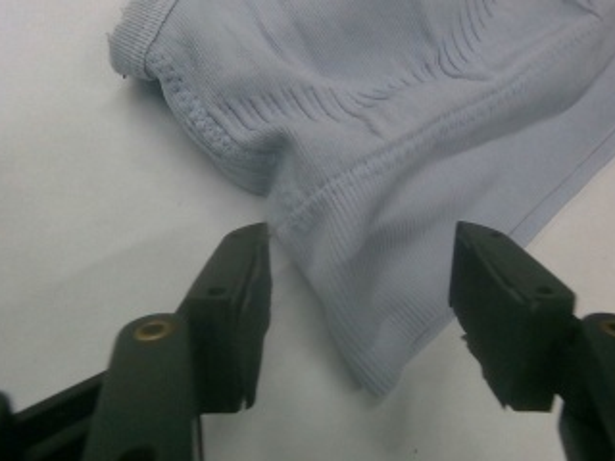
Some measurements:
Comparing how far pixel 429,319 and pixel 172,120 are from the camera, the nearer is pixel 429,319.
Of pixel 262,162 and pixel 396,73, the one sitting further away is pixel 396,73.
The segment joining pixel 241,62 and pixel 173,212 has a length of 2.0 inches.
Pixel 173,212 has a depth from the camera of 5.2 inches.
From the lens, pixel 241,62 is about 4.8 inches away.
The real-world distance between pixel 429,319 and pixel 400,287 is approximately 0.5 inches.
